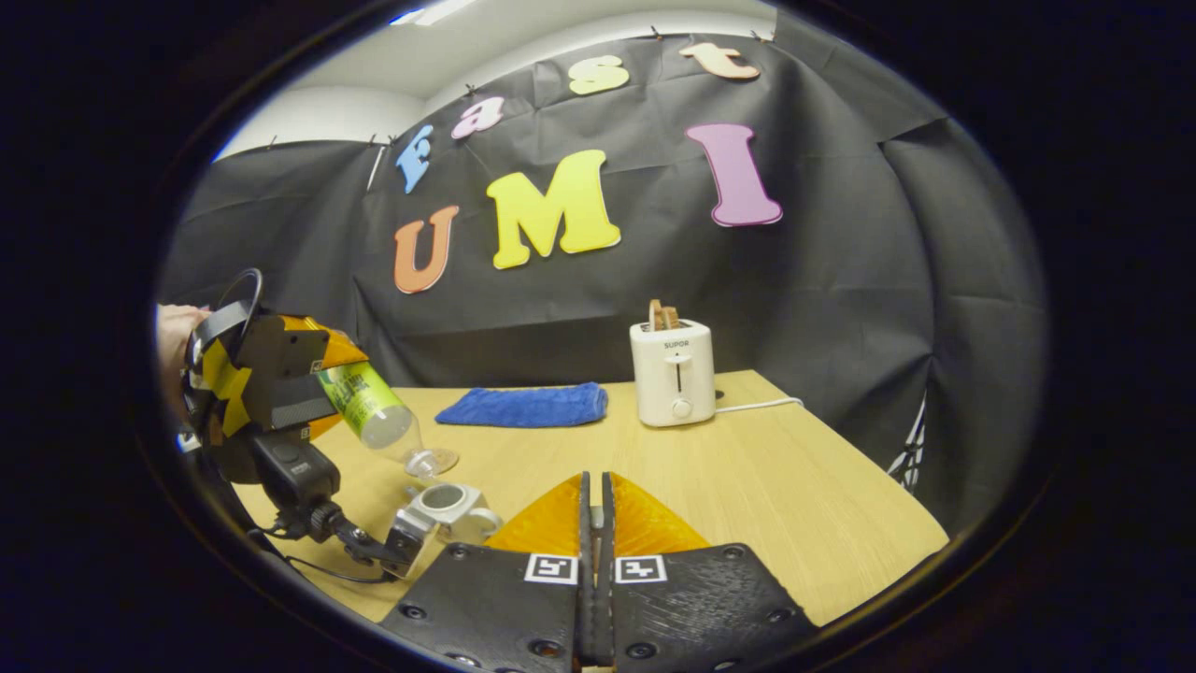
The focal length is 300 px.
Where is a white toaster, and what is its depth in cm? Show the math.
Position in the image: (670, 351)
Endpoints: (634, 376), (713, 369)
Size in the image = √((713 − 634)² + (376 − 369)²) = 79 px
Physical size ≈ 12.0 cm
Depth = focal length × physical size ÷ size in the image = 300 × 12.0 ÷ 79 = 45.6 cm
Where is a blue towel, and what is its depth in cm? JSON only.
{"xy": [546, 408], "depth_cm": 55.3}
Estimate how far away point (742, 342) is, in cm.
61.9
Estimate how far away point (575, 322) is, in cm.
70.0
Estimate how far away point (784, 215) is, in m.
0.485
